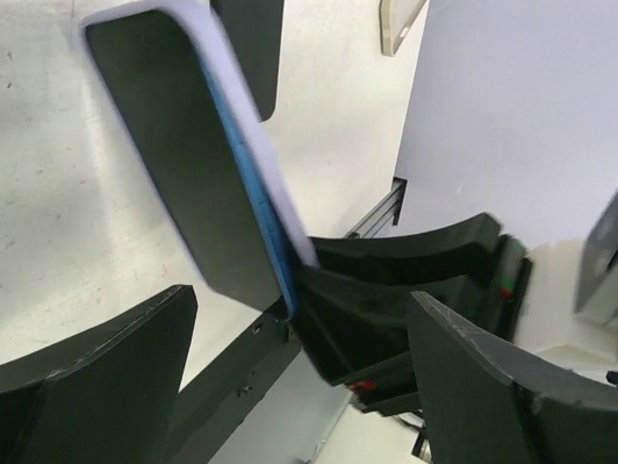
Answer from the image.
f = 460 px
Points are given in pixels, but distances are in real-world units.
* **line length the spot at pixel (465, 28) to the spot at pixel (609, 175):** 30.5 cm
* **the spot at pixel (203, 311)/the spot at pixel (465, 28) closer to camera:** the spot at pixel (203, 311)
* **estimated 3D distance, the spot at pixel (35, 227) to the spot at pixel (417, 169):** 68.3 cm
